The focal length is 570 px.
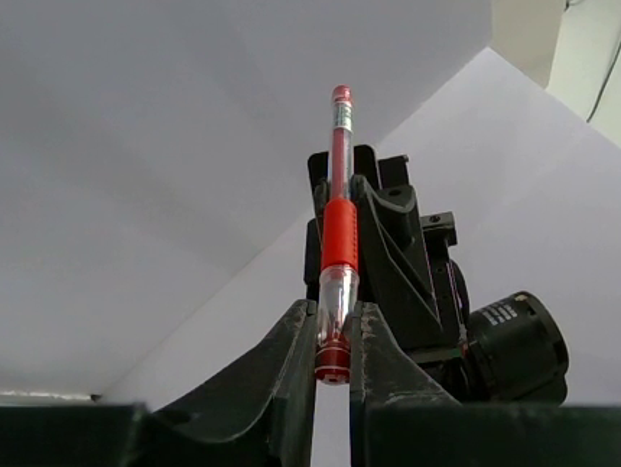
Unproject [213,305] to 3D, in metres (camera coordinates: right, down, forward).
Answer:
(-0.173, 0.130, 1.035)

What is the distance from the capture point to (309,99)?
831 millimetres

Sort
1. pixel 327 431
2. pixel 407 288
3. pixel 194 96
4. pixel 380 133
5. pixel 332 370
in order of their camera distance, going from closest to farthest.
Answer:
pixel 327 431, pixel 332 370, pixel 407 288, pixel 194 96, pixel 380 133

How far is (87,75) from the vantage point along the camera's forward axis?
1.915 ft

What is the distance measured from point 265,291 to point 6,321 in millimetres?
405

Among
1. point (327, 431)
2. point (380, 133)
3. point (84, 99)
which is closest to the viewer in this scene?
point (327, 431)

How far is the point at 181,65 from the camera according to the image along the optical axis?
0.649 m

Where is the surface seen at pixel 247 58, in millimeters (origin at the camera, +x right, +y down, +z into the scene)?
(-75, -212, 703)

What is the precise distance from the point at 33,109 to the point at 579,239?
30.48 inches

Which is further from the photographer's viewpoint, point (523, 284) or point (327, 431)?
point (523, 284)

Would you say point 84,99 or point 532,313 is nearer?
point 532,313

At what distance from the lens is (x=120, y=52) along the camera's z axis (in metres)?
0.590

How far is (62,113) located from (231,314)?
0.511m

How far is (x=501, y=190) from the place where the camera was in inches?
37.13

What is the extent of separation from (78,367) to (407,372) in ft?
3.095

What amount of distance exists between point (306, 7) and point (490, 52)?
1.564 ft

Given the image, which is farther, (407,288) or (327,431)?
(407,288)

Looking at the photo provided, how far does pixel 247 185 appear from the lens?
2.888 feet

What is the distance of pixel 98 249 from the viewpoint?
772mm

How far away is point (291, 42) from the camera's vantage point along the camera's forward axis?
72.8 cm

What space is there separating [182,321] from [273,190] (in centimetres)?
30.5

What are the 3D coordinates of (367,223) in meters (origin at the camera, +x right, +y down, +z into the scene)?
(0.023, -0.004, 0.223)

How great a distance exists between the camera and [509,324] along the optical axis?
318 millimetres
